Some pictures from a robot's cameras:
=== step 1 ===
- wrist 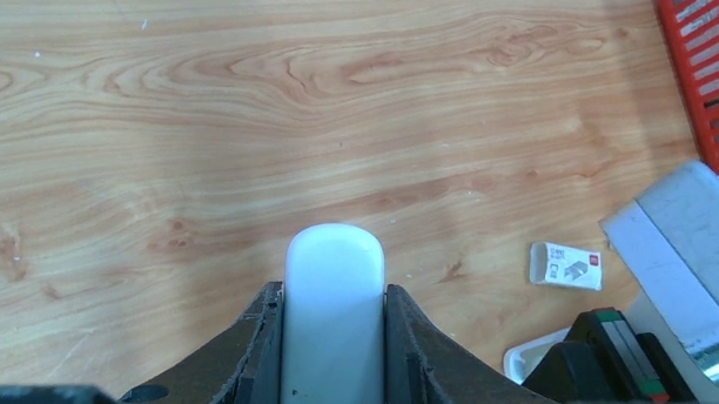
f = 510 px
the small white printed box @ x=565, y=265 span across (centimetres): 3.1
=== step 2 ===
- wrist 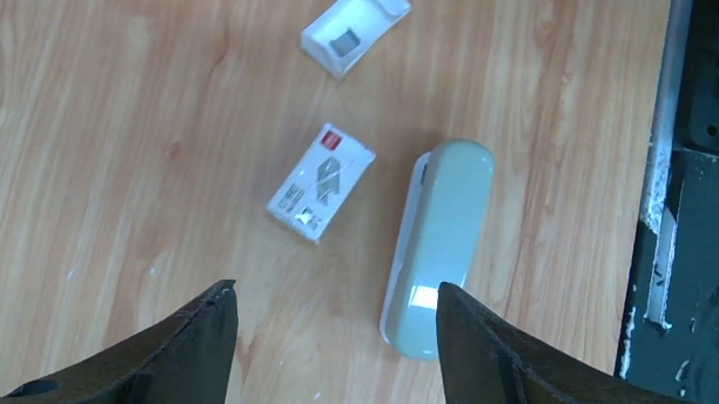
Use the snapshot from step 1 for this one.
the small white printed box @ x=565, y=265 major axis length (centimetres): 5.9
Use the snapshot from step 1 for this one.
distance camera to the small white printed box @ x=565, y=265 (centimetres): 38.5
